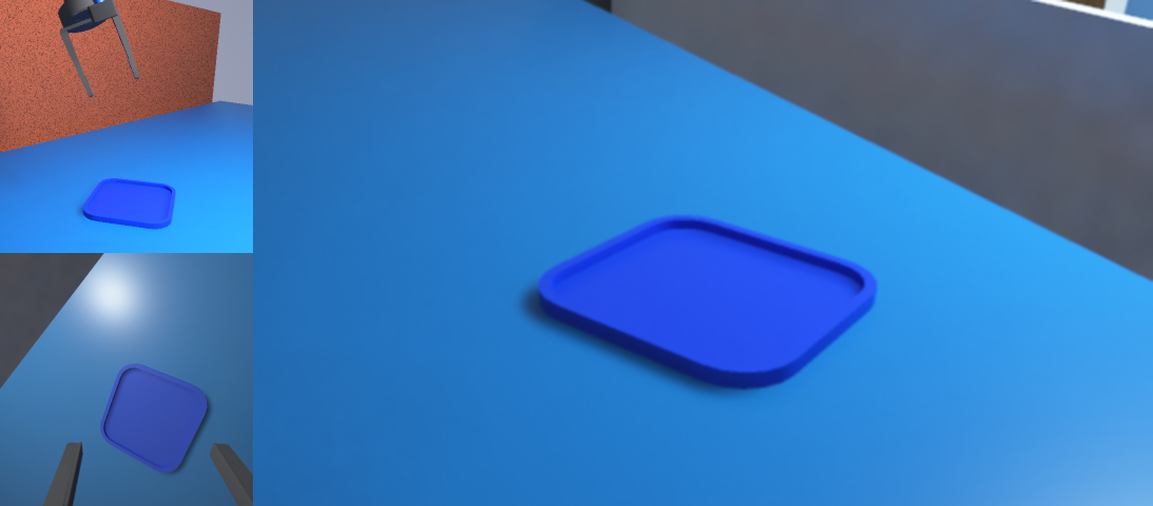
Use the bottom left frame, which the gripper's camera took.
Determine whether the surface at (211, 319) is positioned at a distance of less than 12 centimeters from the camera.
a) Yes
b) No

b)

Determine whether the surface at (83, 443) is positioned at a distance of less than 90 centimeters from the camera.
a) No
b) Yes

b)

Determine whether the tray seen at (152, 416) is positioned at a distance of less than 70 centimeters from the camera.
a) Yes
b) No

a)

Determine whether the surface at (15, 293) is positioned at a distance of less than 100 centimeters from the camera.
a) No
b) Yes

b)

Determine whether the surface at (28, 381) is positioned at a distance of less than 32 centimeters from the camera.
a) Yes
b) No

b)

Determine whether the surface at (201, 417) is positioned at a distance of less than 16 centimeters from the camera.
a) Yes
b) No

b)

